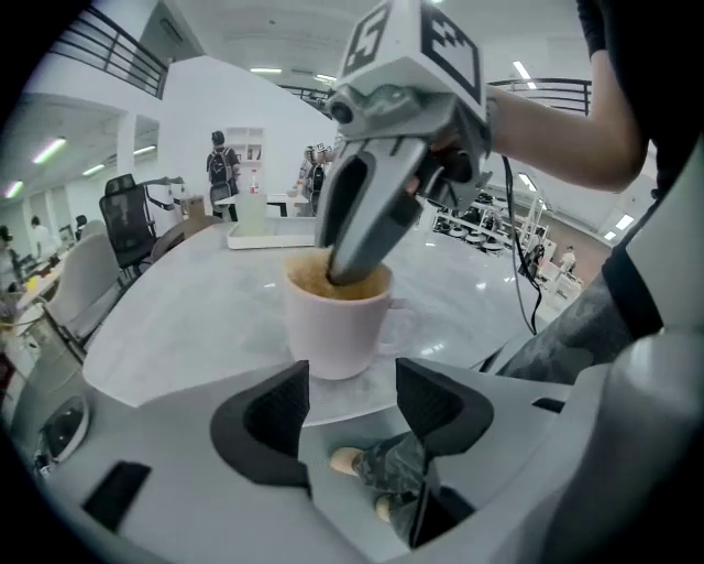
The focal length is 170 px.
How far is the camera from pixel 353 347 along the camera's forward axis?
0.107 meters

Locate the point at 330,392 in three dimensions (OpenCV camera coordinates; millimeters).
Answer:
(-20, 94, 123)

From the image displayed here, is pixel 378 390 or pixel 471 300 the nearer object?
pixel 378 390

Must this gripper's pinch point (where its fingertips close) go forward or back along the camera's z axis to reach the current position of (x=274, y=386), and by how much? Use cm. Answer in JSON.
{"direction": "back", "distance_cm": 5.2}

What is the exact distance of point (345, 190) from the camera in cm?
13.2

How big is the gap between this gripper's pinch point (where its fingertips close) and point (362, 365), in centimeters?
2.6

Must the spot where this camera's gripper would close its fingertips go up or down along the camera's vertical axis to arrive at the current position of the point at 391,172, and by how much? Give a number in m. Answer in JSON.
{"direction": "up", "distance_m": 0.123}

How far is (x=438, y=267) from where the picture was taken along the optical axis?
0.401 metres

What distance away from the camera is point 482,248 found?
2.562 meters

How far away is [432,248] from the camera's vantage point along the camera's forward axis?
546 millimetres

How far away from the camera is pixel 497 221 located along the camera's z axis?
2.533m

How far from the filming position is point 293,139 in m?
2.291

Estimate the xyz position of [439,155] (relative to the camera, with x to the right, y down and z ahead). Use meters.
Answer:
(0.071, -0.103, 0.110)

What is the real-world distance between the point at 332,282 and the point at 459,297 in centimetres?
27.1

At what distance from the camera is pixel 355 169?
0.408ft

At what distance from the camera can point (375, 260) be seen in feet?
0.387

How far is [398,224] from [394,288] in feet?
0.615

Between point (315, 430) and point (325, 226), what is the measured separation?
16.0 centimetres

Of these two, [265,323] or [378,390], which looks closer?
[378,390]

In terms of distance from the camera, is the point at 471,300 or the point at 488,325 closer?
the point at 488,325

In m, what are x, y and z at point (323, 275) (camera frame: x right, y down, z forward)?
(-0.022, -0.003, 0.123)

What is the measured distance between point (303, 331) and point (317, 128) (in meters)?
3.587

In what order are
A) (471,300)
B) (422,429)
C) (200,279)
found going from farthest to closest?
(471,300), (200,279), (422,429)

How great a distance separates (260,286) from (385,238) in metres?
0.206

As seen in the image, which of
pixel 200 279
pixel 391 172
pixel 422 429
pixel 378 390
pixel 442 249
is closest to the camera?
pixel 422 429

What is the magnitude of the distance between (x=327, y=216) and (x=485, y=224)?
12.859 feet

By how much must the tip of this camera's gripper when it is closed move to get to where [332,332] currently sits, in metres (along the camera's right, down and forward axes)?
(-0.022, -0.019, -0.004)
